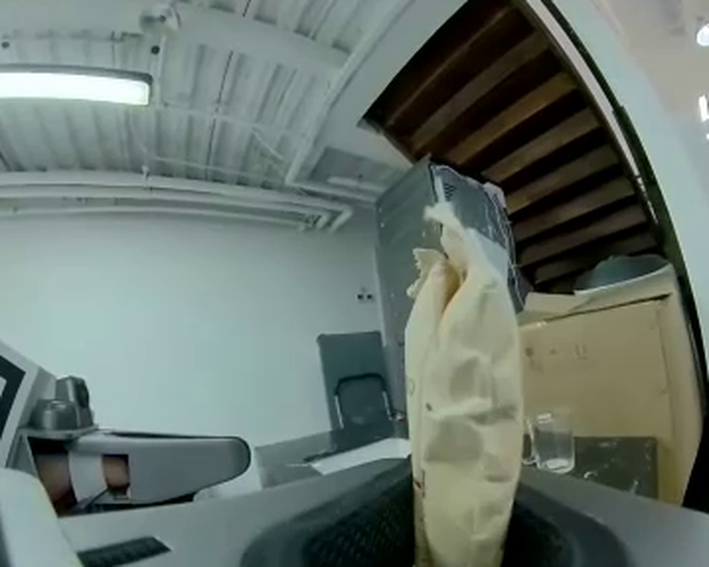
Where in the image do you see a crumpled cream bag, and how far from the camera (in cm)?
[465, 394], 6.6 cm

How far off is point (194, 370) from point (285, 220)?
152.0 centimetres

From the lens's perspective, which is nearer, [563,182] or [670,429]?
[670,429]

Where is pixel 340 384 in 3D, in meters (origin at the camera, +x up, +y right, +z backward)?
(-0.885, -0.145, -2.605)

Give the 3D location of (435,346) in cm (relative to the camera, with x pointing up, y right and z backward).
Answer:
(-1.6, 2.0, -7.4)

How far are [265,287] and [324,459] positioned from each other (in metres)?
2.152

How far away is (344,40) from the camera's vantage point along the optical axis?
5.192 feet

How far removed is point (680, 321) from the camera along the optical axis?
1.144 ft

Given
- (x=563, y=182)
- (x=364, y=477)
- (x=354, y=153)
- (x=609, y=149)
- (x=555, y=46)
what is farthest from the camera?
(x=354, y=153)

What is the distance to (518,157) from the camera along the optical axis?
1.736 metres

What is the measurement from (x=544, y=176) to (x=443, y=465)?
7.447 ft

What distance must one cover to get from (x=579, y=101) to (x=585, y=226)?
0.977m

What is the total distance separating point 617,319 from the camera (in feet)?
1.250

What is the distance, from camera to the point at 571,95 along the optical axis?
4.101 ft

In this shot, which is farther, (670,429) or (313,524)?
(670,429)

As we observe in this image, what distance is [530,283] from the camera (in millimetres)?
2526

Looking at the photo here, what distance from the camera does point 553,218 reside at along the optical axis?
1.899 m

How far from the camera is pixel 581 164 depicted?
4.969 feet
